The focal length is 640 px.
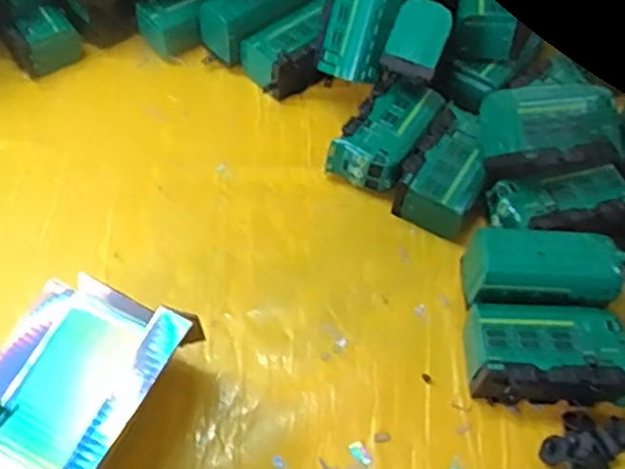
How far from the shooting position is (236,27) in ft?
1.718

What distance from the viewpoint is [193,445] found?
1.241 feet

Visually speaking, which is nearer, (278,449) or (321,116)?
(278,449)

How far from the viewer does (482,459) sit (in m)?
0.386

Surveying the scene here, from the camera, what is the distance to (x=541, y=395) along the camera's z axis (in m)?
0.400

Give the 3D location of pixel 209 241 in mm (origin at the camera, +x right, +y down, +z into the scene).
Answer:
(-76, 5, 464)

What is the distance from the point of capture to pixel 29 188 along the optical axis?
1.560ft

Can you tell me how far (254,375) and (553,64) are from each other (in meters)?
0.345

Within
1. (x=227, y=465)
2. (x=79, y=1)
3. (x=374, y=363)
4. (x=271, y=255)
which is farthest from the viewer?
(x=79, y=1)

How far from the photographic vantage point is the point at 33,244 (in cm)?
44.8

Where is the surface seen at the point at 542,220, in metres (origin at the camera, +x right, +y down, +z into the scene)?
(0.152, -0.009, 0.437)

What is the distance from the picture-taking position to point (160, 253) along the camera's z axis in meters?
0.456

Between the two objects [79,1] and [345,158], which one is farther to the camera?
[79,1]

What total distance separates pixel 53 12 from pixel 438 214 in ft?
1.180

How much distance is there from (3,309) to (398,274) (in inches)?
10.71

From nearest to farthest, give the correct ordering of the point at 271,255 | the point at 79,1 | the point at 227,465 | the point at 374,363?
the point at 227,465
the point at 374,363
the point at 271,255
the point at 79,1

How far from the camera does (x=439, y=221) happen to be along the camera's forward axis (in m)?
0.462

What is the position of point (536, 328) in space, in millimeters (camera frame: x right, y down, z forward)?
(134, 56, 395)

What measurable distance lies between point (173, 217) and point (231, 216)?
0.144 feet

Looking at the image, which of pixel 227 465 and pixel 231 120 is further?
pixel 231 120

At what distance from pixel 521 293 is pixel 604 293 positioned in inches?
2.07

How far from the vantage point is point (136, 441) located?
379 millimetres

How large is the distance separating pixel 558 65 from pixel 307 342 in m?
0.306
